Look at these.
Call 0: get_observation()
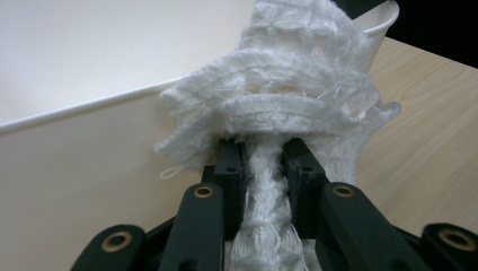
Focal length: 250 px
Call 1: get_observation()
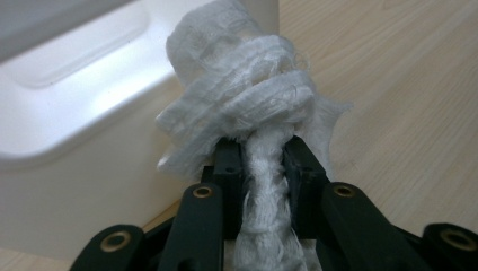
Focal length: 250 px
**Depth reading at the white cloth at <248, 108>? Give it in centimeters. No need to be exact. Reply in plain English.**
Relative to the camera, the white cloth at <248, 108> sits at a depth of 9 cm.

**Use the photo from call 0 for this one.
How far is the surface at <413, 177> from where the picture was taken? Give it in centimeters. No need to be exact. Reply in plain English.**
The surface at <413, 177> appears at a camera distance of 22 cm.

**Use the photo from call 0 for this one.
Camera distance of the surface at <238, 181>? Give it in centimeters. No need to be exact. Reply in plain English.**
The camera is separated from the surface at <238, 181> by 8 cm.

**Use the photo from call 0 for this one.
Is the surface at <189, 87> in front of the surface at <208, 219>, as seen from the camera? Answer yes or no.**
no

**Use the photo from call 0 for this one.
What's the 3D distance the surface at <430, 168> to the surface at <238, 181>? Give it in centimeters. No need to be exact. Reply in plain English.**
Between the surface at <430, 168> and the surface at <238, 181>, the distance is 23 cm.

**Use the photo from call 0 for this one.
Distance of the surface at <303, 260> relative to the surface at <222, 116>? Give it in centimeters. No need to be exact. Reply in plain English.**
The 3D distance between the surface at <222, 116> and the surface at <303, 260> comes to 5 cm.

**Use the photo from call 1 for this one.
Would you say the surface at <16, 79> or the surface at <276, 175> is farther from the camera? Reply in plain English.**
Of the surface at <16, 79> and the surface at <276, 175>, the more remote from the camera is the surface at <16, 79>.

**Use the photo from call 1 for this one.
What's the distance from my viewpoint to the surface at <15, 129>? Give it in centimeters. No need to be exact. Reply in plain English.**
The surface at <15, 129> appears at a camera distance of 23 cm.

